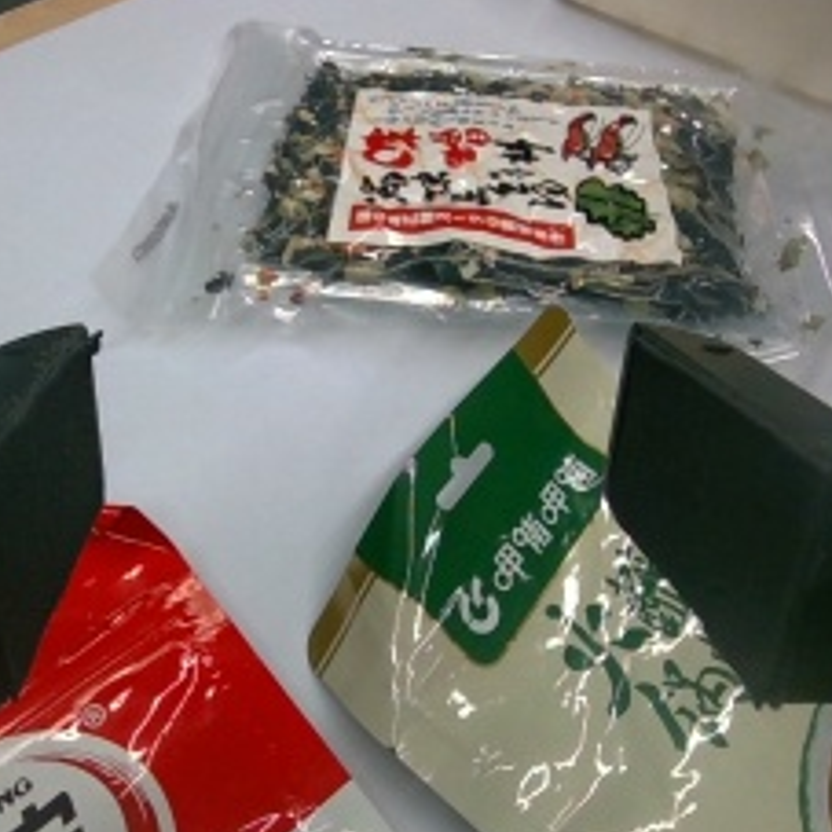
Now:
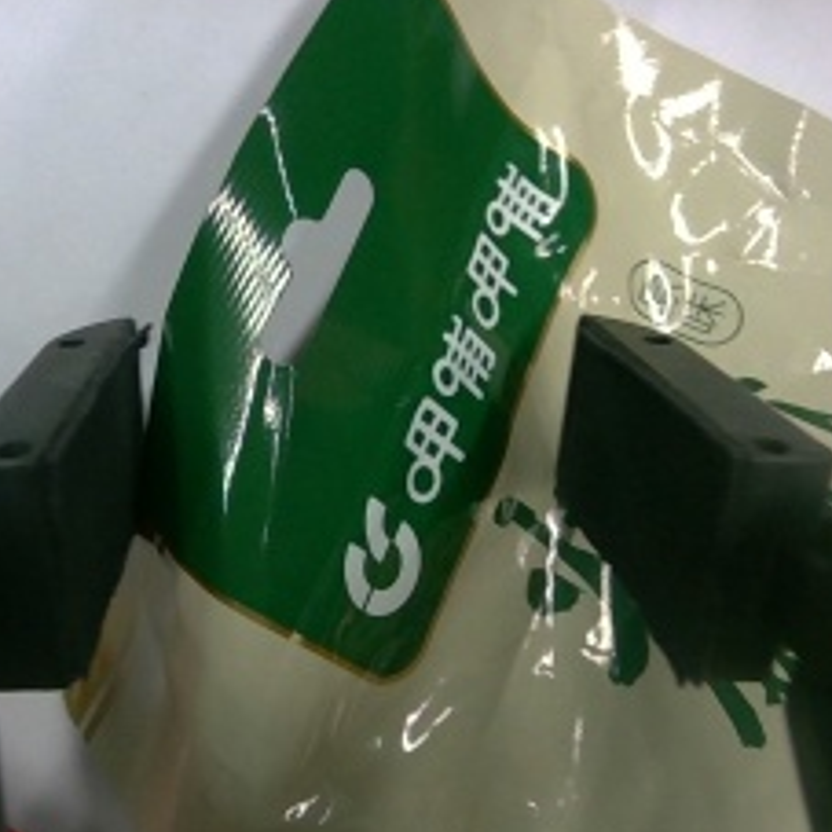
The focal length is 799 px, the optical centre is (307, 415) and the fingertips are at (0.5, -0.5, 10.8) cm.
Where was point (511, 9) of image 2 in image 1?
[577, 393]
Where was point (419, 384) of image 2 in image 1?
[504, 535]
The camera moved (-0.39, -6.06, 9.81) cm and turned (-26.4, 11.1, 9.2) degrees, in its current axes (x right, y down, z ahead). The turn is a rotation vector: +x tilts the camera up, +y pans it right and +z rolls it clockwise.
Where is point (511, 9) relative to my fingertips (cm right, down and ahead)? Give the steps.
In image 1: (577, 393)
Lens distortion: small
Without the rotation = (577, 393) rotated by (26.4, -11.1, -9.2) degrees = (397, -35)
Shift in x = 397 − 511 = -114 px
Pixels from centre = 397 − 307 = 90 px
Depth = (focal length × move right − pixels from centre × move ahead) / shift = (799 × (-0.39) − 90 × 9.81) / (-114) = (-311.61 − 882.9) / (-114) = -1194.51 / (-114) = 10.5 cm
Right of the camera = (x − centre x) × depth / focal length = (511 − 307) × 10.5 / 799 = 2.7 cm
Down from the camera = (y − centre y) × depth / focal length = (9 − 415) × 10.5 / 799 = -5.3 cm
Offset = (right, down, depth) − fingertips = (2.7, -5.3, 10.5) − (0.5, -0.5, 10.8) = (2.2, -4.8, -0.3) cm
Between the fingers? no
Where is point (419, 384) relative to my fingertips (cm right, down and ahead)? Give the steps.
In image 1: (504, 535)
Lens distortion: small
Without the rotation = (504, 535) rotated by (26.4, -11.1, -9.2) degrees = (335, 138)
Shift in y = 138 − 384 = -246 px
Pixels from centre = 138 − 415 = -277 px
Depth = (focal length × move down − pixels from centre × move ahead) / shift = (799 × (-6.06) − (-277) × 9.81) / (-246) = (-4841.94 − (-2717.37)) / (-246) = -2124.57 / (-246) = 8.6 cm
Right of the camera = (x − centre x) × depth / focal length = (419 − 307) × 8.6 / 799 = 1.2 cm
Down from the camera = (y − centre y) × depth / focal length = (384 − 415) × 8.6 / 799 = -0.3 cm
Offset = (right, down, depth) − fingertips = (1.2, -0.3, 8.6) − (0.5, -0.5, 10.8) = (0.7, 0.2, -2.2) cm
Between the fingers? yes
